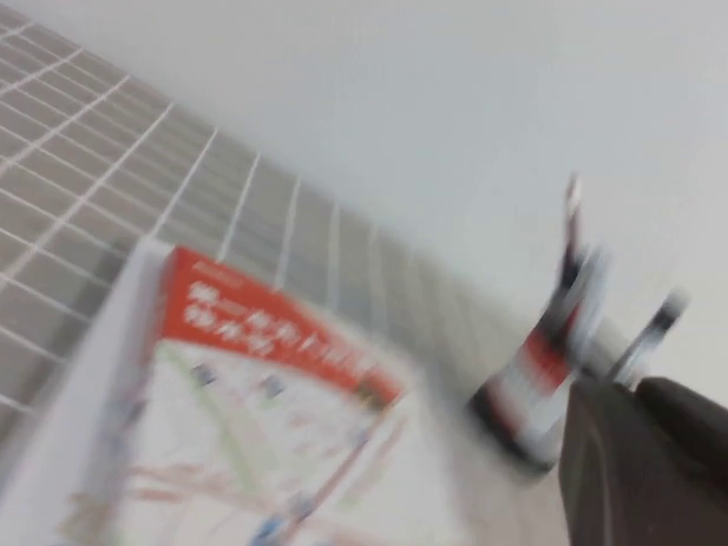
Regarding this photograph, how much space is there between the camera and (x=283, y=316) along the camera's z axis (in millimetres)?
423

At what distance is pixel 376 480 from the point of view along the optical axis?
35.7cm

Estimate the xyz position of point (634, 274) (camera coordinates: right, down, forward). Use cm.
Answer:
(30.9, 0.1, 83.0)

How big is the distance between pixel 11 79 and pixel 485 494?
469 millimetres

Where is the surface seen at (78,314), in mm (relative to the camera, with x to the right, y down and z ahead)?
(-146, 21, 366)

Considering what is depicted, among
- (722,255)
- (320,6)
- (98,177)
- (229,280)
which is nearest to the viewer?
(229,280)

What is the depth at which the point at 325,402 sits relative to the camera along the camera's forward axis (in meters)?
0.38

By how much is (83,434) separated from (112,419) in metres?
0.02

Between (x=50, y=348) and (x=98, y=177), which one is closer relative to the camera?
(x=50, y=348)

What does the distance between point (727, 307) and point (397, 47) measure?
491mm

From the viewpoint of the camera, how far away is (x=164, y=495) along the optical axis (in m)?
0.26

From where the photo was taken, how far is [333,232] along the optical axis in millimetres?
703

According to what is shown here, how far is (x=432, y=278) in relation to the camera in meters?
0.78

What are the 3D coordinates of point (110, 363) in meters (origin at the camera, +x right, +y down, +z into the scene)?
(-0.115, 0.041, 0.323)

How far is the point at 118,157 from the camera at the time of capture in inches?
21.68

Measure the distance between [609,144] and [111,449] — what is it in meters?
0.65

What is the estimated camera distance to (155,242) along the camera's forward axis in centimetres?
45.4

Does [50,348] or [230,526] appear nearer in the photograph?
[230,526]

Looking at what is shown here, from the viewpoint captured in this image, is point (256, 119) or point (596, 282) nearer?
point (596, 282)

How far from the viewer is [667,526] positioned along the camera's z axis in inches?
2.72

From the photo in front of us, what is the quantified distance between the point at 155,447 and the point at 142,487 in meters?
0.02

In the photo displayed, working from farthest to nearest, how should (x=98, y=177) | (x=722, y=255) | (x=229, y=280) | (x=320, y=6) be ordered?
(x=722, y=255), (x=320, y=6), (x=98, y=177), (x=229, y=280)

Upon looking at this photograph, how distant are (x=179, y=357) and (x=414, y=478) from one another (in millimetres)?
142
